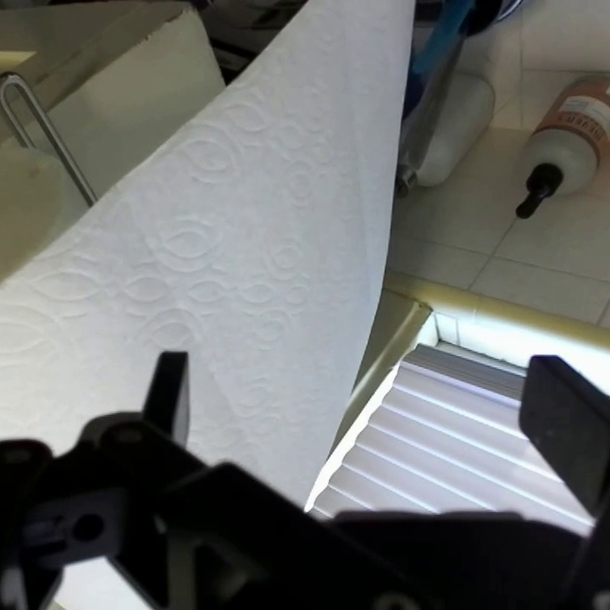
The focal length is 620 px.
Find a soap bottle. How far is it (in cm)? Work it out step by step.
Position in the image: (568, 145)
Edge pixels: (536, 127), (597, 168)
Span in the image = sqrt((597 - 536)^2 + (168 - 127)^2) = 73 px
Actual span: about 6.5 cm
Distance from the camera = focal length * actual span / span in the image = 620 * 6.5 / 73 = 55.2 cm
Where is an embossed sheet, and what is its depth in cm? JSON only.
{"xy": [218, 263], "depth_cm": 26.7}
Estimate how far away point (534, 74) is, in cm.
65.3
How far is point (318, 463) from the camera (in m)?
0.403
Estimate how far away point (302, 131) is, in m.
0.294
